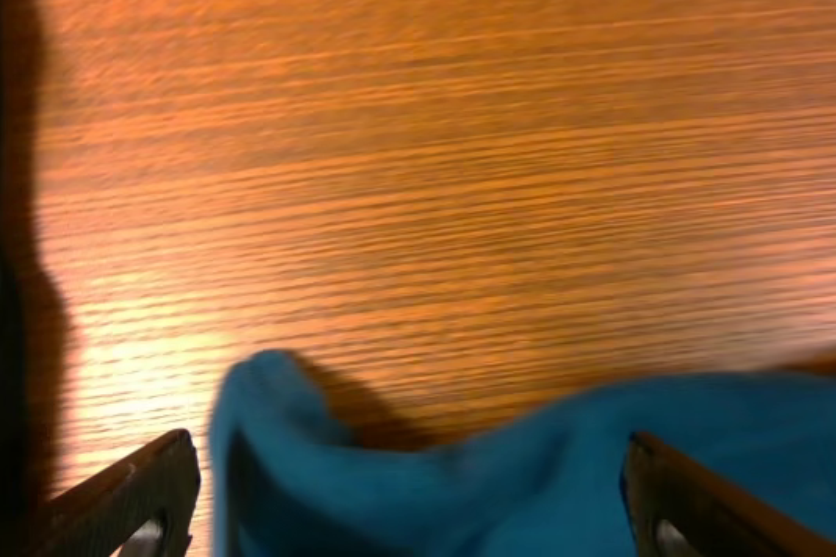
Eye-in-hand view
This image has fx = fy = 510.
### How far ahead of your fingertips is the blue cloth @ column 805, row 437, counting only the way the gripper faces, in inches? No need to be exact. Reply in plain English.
Projected onto the approach axis, the distance from the fingertips to the blue cloth @ column 805, row 437 comes to 1 in.

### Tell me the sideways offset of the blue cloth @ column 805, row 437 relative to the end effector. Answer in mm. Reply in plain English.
To line the gripper up with the blue cloth @ column 805, row 437, it needs to move 103 mm to the right.

